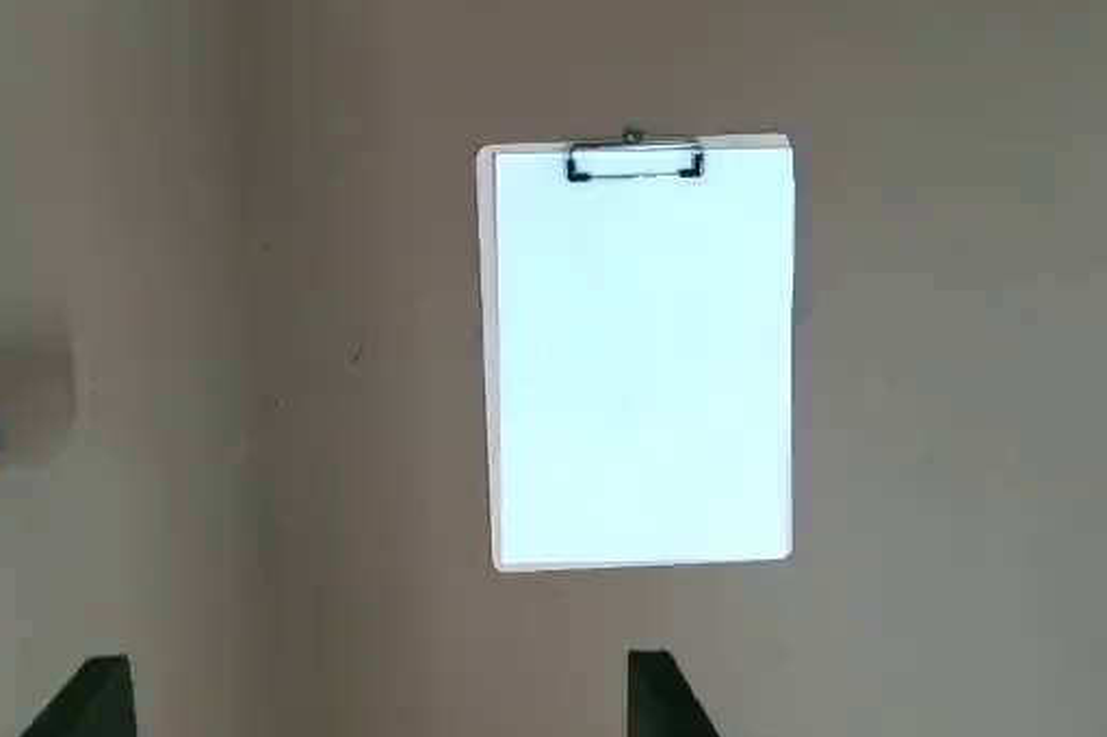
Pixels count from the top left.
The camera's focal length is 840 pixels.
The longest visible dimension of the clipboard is 31.4 cm.
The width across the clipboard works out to 22.2 cm.
